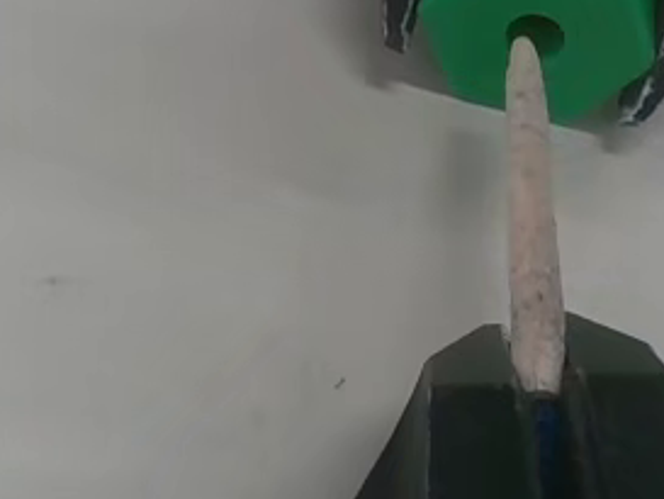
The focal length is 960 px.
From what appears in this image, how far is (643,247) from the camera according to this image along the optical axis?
0.398ft

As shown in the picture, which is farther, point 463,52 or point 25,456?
point 463,52

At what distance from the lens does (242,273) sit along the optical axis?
0.11 metres

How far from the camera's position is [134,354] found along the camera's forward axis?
0.10 m

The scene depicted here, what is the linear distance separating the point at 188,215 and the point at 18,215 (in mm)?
19

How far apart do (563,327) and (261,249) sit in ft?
0.13

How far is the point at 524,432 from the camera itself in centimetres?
7.1

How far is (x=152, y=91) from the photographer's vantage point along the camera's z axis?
0.13m

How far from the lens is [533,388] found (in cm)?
8.2

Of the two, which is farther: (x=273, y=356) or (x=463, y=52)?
(x=463, y=52)

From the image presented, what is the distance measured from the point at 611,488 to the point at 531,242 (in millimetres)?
35

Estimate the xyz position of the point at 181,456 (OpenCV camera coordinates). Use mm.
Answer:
(-15, 21, 98)

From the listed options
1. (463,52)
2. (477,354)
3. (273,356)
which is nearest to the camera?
(477,354)

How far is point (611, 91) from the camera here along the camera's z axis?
12.5 cm

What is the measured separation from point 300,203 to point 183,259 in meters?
0.02

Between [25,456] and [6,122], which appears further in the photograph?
[6,122]

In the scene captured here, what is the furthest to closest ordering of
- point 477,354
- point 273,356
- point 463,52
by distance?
point 463,52, point 273,356, point 477,354

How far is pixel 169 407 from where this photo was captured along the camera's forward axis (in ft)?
0.33

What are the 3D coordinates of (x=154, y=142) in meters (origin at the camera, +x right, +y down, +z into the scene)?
(-0.022, -0.013, 0.122)

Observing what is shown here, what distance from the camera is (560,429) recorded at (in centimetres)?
7.5

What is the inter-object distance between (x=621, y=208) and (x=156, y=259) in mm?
60

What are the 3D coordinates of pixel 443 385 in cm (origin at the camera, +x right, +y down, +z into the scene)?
(0.9, 1.1, 7.7)
